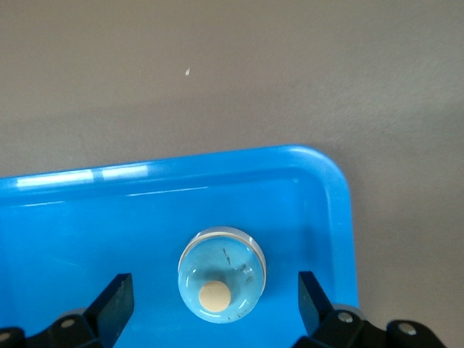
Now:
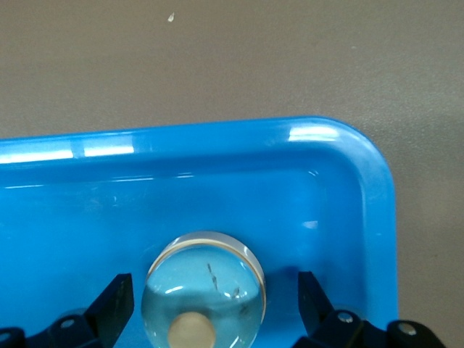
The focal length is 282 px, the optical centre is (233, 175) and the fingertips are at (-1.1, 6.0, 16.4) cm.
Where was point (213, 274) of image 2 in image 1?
[227, 255]
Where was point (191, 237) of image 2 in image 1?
[209, 231]
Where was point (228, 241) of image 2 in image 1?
[236, 233]
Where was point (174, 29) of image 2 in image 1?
[190, 80]
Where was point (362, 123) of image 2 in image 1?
[332, 143]
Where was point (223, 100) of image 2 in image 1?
[228, 130]
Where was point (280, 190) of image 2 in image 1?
[273, 193]
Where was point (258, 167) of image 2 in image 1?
[256, 178]
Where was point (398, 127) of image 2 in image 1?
[358, 144]
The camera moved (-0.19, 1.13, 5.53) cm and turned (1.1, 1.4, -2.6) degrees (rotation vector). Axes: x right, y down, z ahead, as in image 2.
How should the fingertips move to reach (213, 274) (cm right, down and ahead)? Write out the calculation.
In image 1: (227, 255)
Lens distortion: small, but there's too little parallax to triangulate reliably
Estimated depth ≈ 12.3 cm
Right of the camera = (x − centre x) × depth ÷ focal length = (213 − 233) × 12.3 ÷ 282 = -0.9 cm
Down from the camera = (y − centre y) × depth ÷ focal length = (274 − 175) × 12.3 ÷ 282 = 4.3 cm
Offset = (right, down, depth) − fingertips = (-0.9, 4.3, 12.3) − (-1.1, 6.0, 16.4) = (0.2, -1.7, -4.1) cm
Would the fingertips close on that exact spot? no
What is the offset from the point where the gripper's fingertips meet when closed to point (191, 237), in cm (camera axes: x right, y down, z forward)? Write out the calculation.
In image 1: (209, 231)
Lens distortion: small
Corrected for the turn = (209, 231) rotated by (-1.1, -1.4, 2.6) degrees = (199, 235)
Parallax in x = 199 − 191 = 8 px, too small to triangulate
Estimated depth ≈ 14.8 cm
Right of the camera = (x − centre x) × depth ÷ focal length = (191 − 233) × 14.8 ÷ 282 = -2.2 cm
Down from the camera = (y − centre y) × depth ÷ focal length = (237 − 175) × 14.8 ÷ 282 = 3.3 cm
Offset = (right, down, depth) − fingertips = (-2.2, 3.3, 14.8) − (-1.1, 6.0, 16.4) = (-1.1, -2.7, -1.6) cm
Would the fingertips close on that exact spot? no
